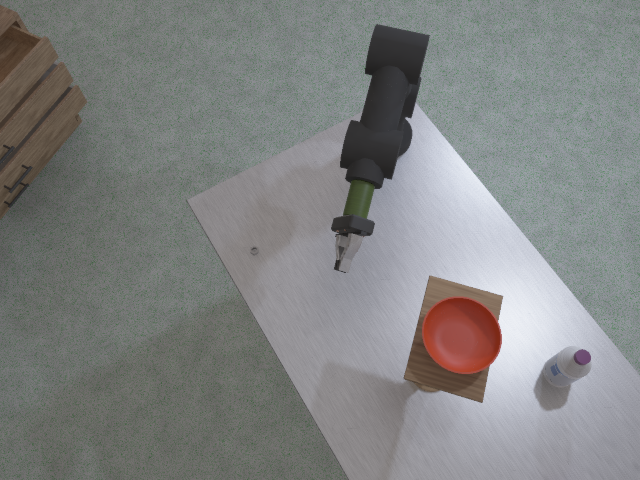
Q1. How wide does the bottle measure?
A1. roughly 6.4 centimetres

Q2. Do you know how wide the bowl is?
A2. roughly 13.8 centimetres

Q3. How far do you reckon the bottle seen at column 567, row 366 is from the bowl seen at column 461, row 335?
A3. roughly 30.1 centimetres

